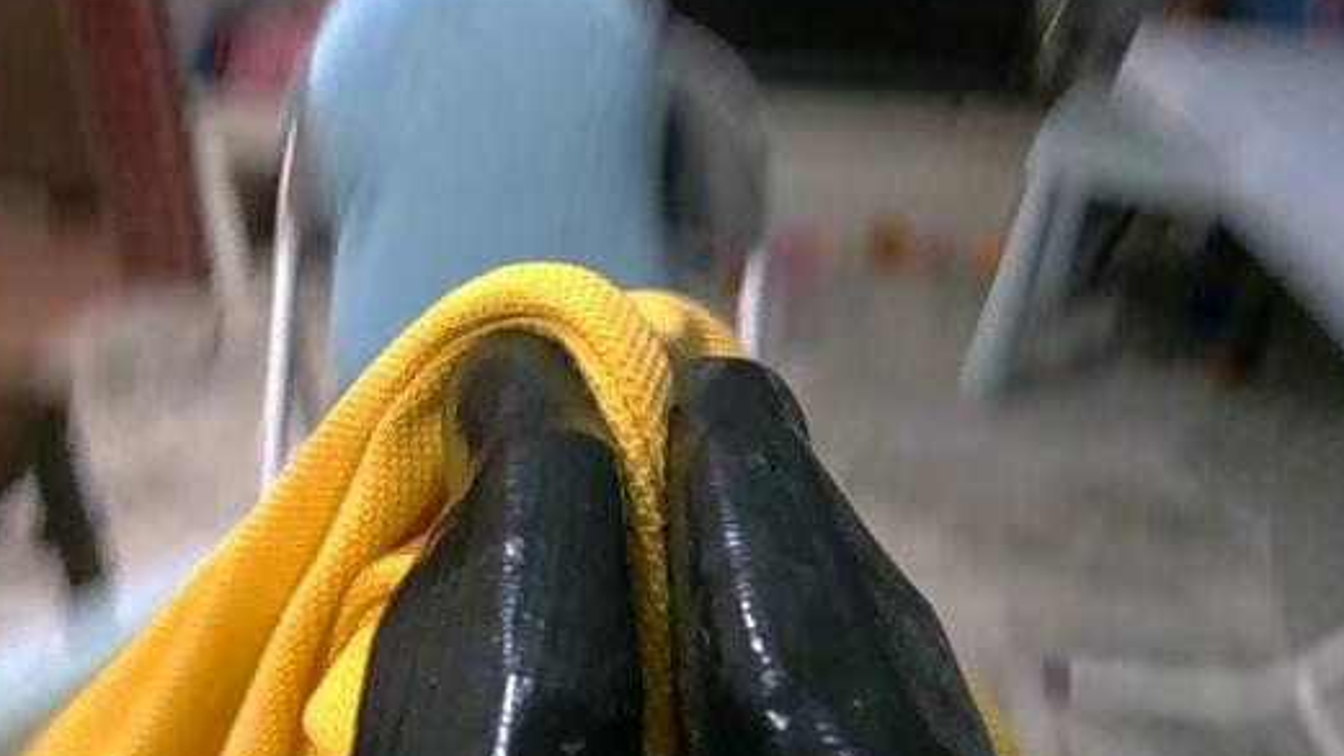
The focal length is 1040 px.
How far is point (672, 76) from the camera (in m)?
0.888
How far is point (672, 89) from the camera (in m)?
0.910
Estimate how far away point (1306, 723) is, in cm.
117.0
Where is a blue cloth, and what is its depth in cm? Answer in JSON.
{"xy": [488, 86], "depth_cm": 86.8}
